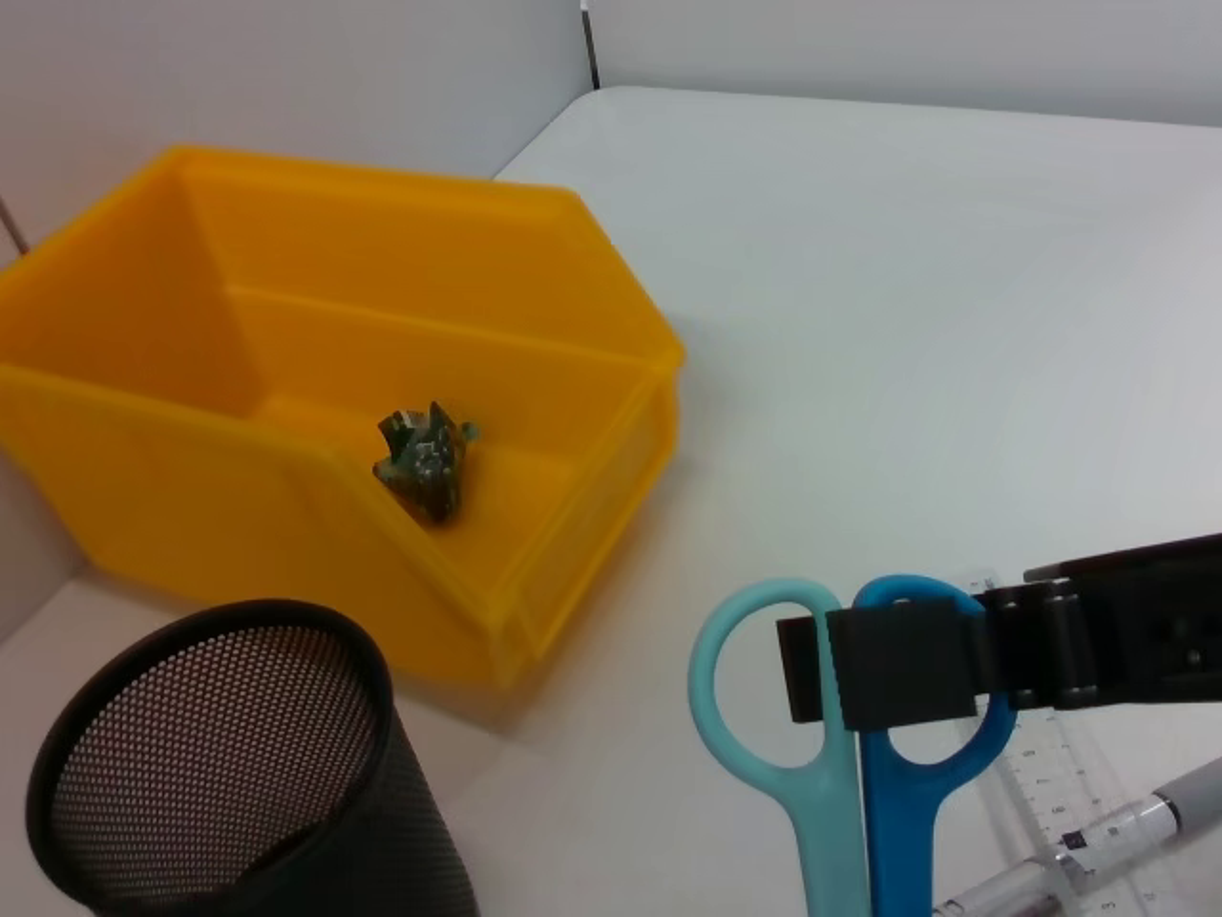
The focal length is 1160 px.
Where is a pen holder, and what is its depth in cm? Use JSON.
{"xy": [231, 772], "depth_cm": 31.6}
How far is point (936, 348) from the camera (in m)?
0.490
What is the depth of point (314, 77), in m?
0.528
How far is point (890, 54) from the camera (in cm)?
65.3
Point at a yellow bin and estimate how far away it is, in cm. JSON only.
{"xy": [214, 339], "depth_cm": 48.9}
